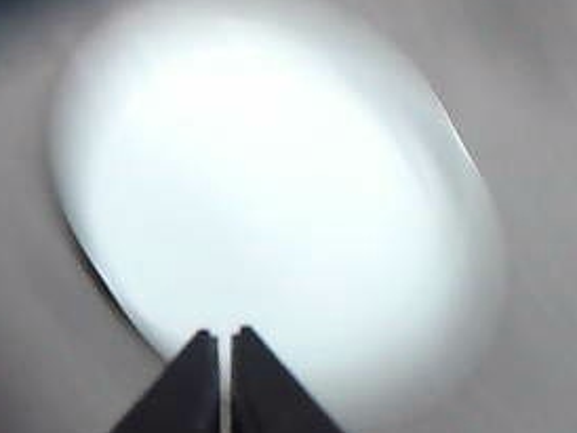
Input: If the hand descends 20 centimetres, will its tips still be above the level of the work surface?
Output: Yes.
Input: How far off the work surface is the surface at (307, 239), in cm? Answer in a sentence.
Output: Measured up from the work surface, the surface at (307, 239) is at 0.0 centimetres.
